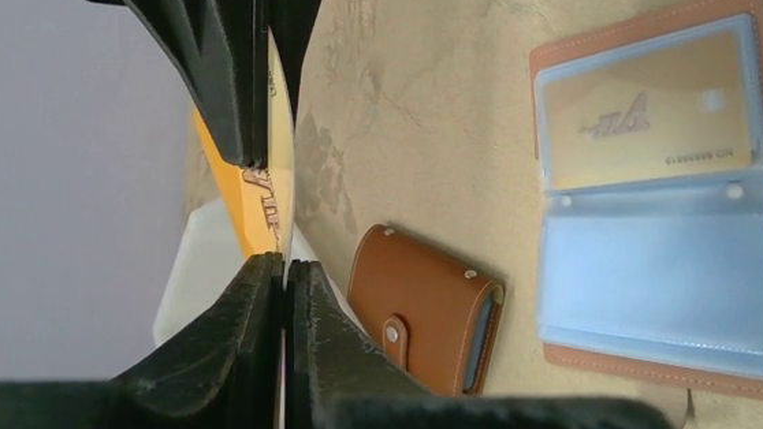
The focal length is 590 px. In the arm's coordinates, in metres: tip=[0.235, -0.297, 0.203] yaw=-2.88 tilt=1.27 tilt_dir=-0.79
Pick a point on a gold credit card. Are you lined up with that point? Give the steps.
Gold credit card: at (646, 116)
Where the gripper would land, going straight down: (659, 262)
Offset right in the image ≈ -0.002 m
Offset up in the image ≈ 0.063 m
Image right, in the arm's axes = (cos(yaw), sin(yaw)) = (cos(-2.88), sin(-2.88)) = (-0.966, -0.259)
Image up, in the arm's axes = (-sin(yaw), cos(yaw)) = (0.259, -0.966)
Move = offset right × image right + offset up × image up = -0.002 × (-0.966, -0.259) + 0.063 × (0.259, -0.966) = (0.018, -0.060) m
New position = tip + move = (0.235, -0.297) + (0.018, -0.060) = (0.253, -0.357) m
Distance to move = √(0.018² + (-0.060)²) = 0.063 m
Lined up (within 0.02 m)? 0.063 ≥ 0.02, so no
